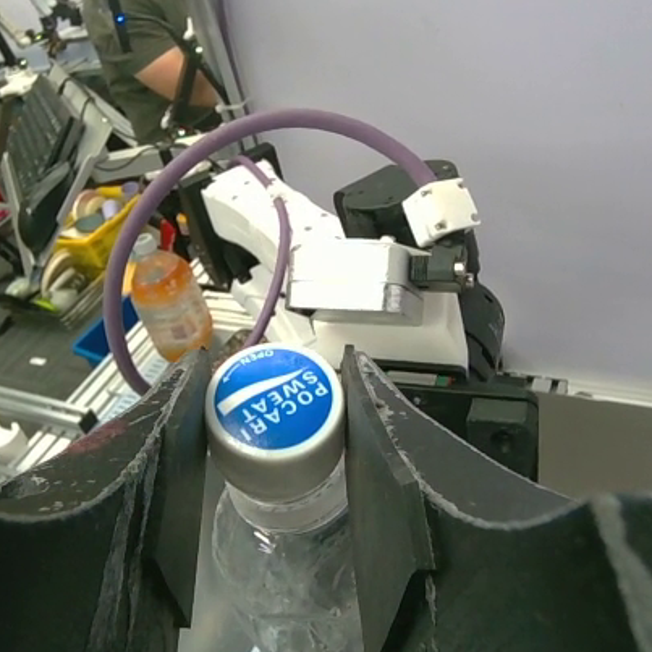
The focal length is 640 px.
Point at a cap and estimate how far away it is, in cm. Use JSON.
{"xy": [275, 418], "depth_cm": 12.6}
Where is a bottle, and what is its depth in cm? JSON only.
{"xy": [169, 300], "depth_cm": 89.9}
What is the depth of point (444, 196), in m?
0.212
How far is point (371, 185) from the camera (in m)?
0.308
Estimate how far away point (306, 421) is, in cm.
12.5
